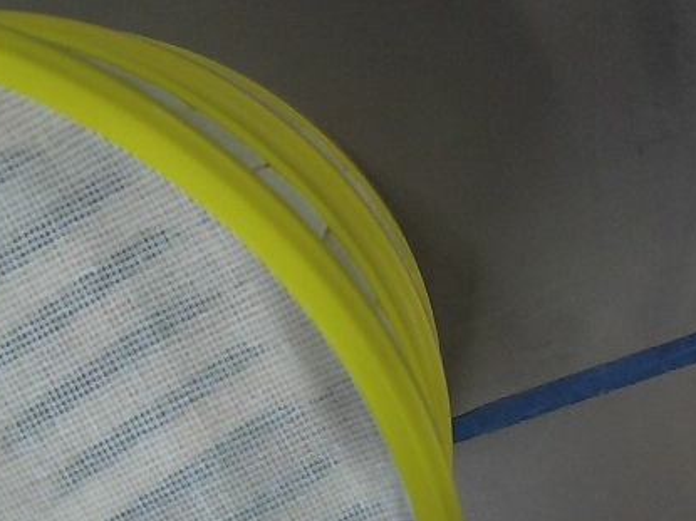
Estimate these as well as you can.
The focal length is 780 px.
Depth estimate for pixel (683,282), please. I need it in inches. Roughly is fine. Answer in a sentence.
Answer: Pixel (683,282) sits 10 in from the camera.
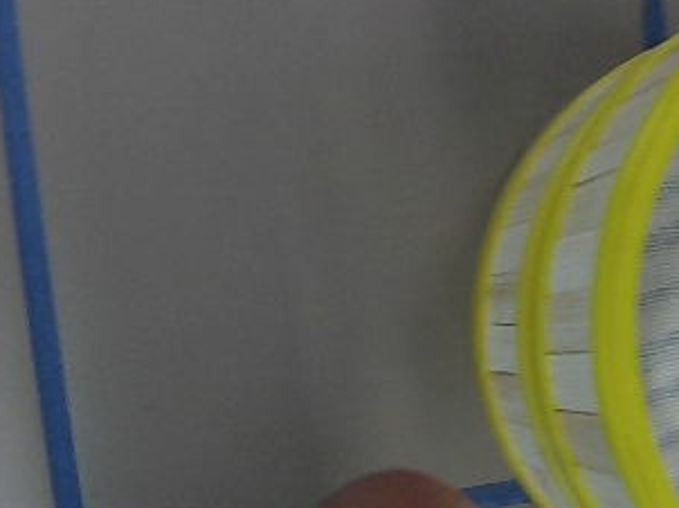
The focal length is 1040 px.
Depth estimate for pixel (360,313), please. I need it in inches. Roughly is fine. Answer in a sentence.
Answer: Pixel (360,313) sits 16 in from the camera.
